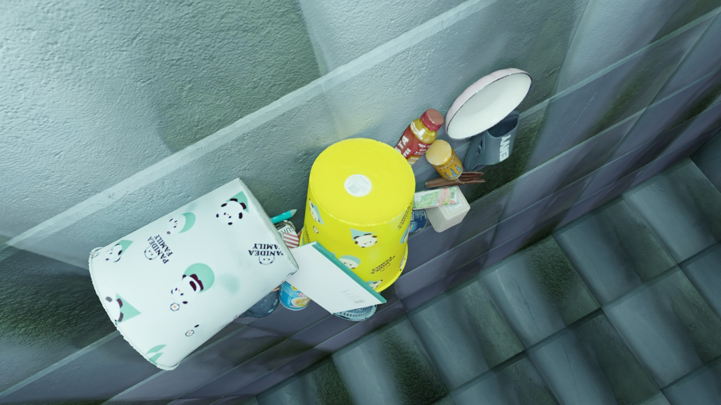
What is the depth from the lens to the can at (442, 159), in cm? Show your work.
Edge pixels: (431, 144), (459, 176)
True span across the view ≈ 9.6 cm
Span in the image = √((459 - 431)² + (176 - 144)²) = 43 px
Focal length ≈ 520 px
Distance from the camera = focal length × true span / span in the image = 520 × 9.6 / 43 = 116.1 cm
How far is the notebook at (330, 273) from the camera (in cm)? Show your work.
Edge pixels: (291, 248), (364, 306)
True span across the view ≈ 17.8 cm
Span in the image = √((364 - 291)² + (306 - 248)²) = 93 px
Distance from the camera = focal length × true span / span in the image = 520 × 17.8 / 93 = 99.5 cm
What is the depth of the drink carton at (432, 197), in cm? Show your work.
Edge pixels: (413, 201), (456, 194)
True span across the view ≈ 11.1 cm
Span in the image = √((456 - 413)² + (201 - 194)²) = 44 px
Distance from the camera = focal length × true span / span in the image = 520 × 11.1 / 44 = 131.2 cm
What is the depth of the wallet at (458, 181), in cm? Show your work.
Edge pixels: (424, 182), (482, 176)
True span across the view ≈ 14.6 cm
Span in the image = √((482 - 424)² + (182 - 176)²) = 58 px
Distance from the camera = focal length × true span / span in the image = 520 × 14.6 / 58 = 130.9 cm
